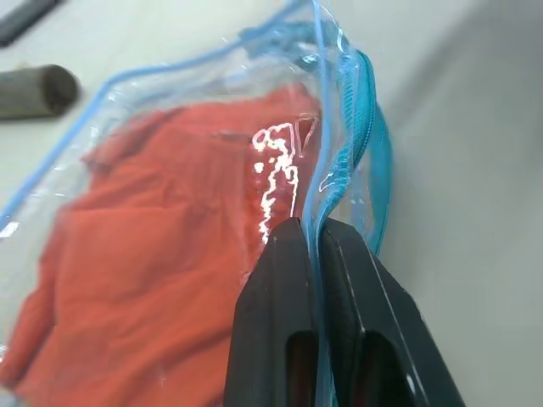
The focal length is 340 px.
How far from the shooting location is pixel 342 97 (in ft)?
0.339

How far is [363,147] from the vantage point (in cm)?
10.3

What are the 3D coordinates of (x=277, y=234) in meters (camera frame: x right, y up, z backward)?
(0.002, -0.007, -0.082)

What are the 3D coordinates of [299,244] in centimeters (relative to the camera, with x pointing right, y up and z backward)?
(0.6, -0.9, -7.3)

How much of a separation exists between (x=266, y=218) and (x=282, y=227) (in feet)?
0.170

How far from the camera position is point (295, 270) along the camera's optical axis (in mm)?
66

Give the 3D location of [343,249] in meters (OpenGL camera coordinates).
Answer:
(0.015, -0.009, -0.070)

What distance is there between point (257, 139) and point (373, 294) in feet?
0.348

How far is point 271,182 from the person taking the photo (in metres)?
0.142

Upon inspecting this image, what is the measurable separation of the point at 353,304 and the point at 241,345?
21 millimetres

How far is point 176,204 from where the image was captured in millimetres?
164

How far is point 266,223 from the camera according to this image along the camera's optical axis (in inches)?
5.34

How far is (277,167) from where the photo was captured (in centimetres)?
14.4

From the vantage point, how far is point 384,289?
0.065 m

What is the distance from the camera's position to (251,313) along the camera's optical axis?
0.205 feet
